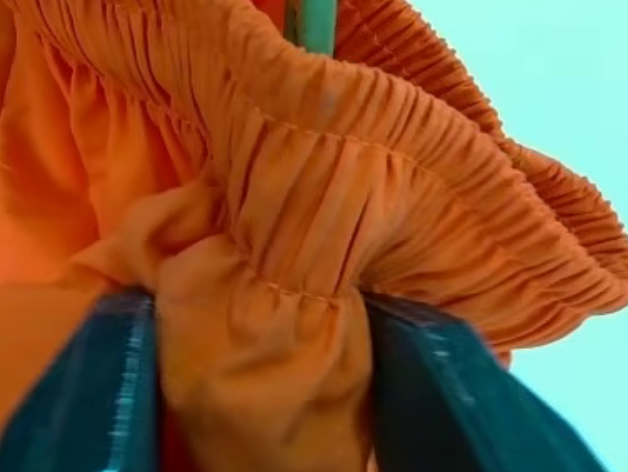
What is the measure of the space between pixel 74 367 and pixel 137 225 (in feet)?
0.088

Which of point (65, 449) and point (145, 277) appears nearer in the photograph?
point (65, 449)

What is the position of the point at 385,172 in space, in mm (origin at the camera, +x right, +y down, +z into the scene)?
(8, -7, 77)

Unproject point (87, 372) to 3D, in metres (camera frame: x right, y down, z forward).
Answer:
(-0.024, 0.014, 0.066)

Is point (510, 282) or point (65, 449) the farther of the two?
point (510, 282)

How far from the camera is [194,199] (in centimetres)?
8.7

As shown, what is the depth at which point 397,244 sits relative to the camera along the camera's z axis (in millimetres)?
86

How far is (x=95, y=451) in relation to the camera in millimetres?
59

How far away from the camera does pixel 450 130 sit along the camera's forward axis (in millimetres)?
80

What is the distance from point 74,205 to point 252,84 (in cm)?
6.0

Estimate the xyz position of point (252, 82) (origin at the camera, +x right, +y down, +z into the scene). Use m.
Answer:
(-0.007, -0.017, 0.073)

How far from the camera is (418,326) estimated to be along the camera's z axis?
80 mm

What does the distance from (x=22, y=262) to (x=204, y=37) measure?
6.7 cm

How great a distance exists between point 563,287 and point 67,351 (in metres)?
0.066

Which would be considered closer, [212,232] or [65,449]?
[65,449]

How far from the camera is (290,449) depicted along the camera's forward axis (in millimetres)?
77

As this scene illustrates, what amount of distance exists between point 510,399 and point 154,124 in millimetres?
63

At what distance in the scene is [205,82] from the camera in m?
0.080

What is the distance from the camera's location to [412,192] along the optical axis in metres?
0.081

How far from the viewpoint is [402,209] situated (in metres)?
0.081

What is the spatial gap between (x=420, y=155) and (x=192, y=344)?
3.4cm
